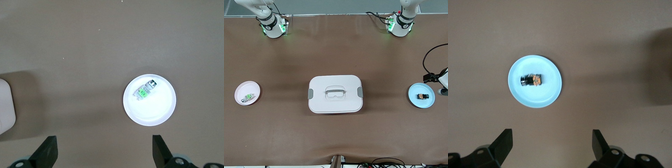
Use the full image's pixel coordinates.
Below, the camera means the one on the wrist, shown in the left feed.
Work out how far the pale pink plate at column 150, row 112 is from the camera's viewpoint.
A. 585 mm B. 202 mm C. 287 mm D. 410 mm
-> A
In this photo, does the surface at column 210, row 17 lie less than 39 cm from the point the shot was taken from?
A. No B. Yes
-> A
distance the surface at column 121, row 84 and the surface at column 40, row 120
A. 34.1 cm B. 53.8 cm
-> A
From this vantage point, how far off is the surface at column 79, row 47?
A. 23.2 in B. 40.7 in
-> A
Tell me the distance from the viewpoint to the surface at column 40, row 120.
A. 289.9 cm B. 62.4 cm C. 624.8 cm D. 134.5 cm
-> B
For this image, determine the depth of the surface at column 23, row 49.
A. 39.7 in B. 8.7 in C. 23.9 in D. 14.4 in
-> C
